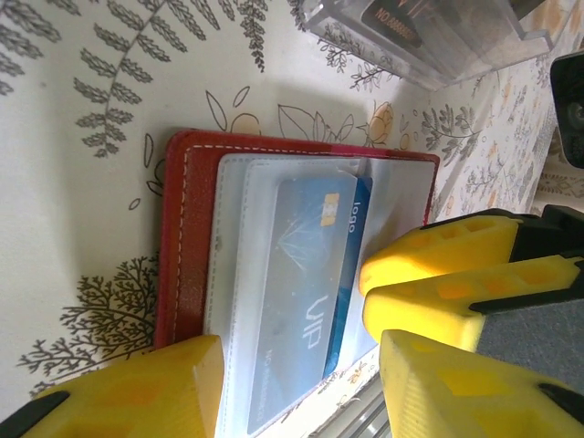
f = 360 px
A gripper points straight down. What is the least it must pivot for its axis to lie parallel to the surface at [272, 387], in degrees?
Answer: 89 deg
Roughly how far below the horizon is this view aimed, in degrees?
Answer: 38 deg
